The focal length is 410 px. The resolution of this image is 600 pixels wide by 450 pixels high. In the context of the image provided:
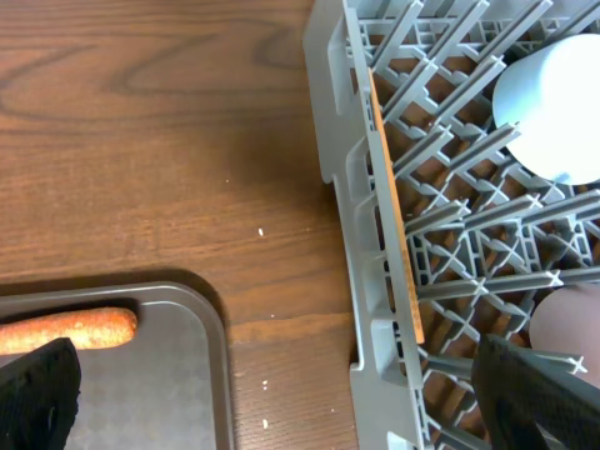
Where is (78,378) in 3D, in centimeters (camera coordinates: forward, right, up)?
(9.3, -5.3, -3.7)

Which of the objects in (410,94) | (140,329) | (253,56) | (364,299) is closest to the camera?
(364,299)

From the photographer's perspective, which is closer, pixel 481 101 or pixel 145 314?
pixel 145 314

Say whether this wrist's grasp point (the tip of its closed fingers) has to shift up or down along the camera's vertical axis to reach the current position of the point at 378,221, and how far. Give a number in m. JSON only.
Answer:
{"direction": "up", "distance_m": 0.037}

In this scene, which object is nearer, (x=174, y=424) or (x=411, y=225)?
(x=174, y=424)

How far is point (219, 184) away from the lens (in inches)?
13.63

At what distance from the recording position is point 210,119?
0.358m

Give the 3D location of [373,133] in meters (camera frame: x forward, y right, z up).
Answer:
(0.268, 0.047, 0.060)

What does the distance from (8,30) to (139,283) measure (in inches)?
10.36

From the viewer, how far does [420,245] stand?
348 millimetres

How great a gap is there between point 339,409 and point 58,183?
0.965 ft

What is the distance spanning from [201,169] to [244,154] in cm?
4.0

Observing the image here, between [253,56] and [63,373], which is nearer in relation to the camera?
[63,373]

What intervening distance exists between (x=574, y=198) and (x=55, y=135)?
1.408 ft

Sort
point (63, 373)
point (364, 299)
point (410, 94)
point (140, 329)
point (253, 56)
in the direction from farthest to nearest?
1. point (253, 56)
2. point (410, 94)
3. point (140, 329)
4. point (364, 299)
5. point (63, 373)

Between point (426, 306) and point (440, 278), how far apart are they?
2.6 cm

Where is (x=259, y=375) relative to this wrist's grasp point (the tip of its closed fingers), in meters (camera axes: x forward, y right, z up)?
(0.223, -0.024, -0.084)

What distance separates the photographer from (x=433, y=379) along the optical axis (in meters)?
0.339

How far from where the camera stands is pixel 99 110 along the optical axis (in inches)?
13.47

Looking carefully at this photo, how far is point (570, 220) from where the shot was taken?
36.9cm

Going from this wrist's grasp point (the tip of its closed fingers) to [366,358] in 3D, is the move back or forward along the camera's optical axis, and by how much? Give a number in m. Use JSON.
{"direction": "forward", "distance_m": 0.194}

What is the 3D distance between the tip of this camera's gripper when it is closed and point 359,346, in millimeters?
217

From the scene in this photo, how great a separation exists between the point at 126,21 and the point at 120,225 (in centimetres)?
19.7

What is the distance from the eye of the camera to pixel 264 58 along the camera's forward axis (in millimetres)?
381

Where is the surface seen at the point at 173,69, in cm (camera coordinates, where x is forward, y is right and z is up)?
(36.3, -11.7, 14.3)

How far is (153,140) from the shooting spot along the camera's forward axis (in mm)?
345

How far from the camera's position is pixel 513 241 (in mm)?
358
